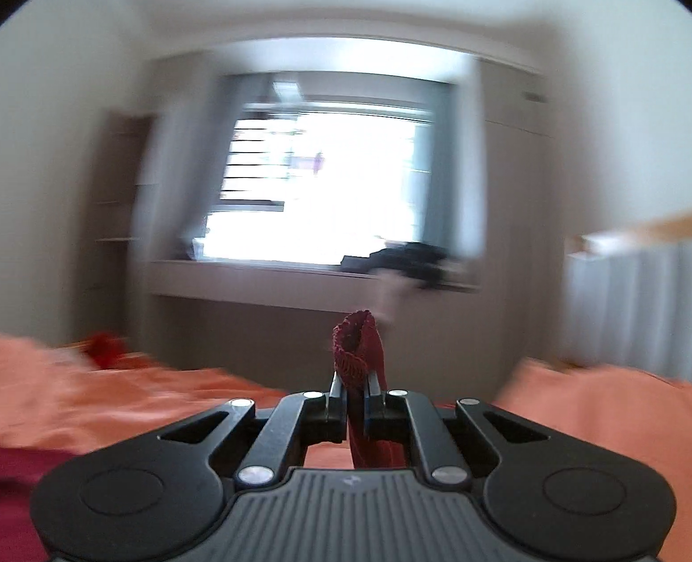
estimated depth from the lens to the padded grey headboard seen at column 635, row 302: 760 millimeters
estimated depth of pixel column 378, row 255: 1806 millimeters
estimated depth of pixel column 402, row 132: 2588 millimeters
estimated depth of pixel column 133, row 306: 1595 millimeters
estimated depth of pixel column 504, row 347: 1683 millimeters
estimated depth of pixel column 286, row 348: 2234 millimeters
